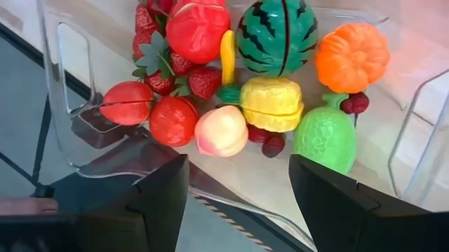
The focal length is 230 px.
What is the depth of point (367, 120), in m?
0.21
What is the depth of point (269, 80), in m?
0.19
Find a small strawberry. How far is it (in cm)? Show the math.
Pixel: (163, 86)
Edge pixels: (152, 74), (171, 93)
Apparent span = sqrt((171 - 152)^2 + (93 - 74)^2) = 27 px
Real span: about 2.6 cm
Depth = focal length * real span / apparent span = 230 * 2.6 / 27 = 22.1 cm
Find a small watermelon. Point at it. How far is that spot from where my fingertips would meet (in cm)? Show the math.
Where the fingertips would meet: at (246, 164), depth: about 10.9 cm
Small watermelon: at (276, 31), depth: about 15.4 cm
Forward = object depth - fingertip depth = 15.4 - 10.9 = 4.5 cm
Right of the fingertips: about 2.5 cm
Down from the fingertips: about -8.2 cm
Distance = sqrt(forward^2 + right^2 + down^2) = sqrt(4.5^2 + 2.5^2 + (-8.2)^2) = 9.7 cm
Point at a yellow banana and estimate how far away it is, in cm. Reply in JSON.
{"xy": [228, 38], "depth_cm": 18.1}
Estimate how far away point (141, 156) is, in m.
0.30
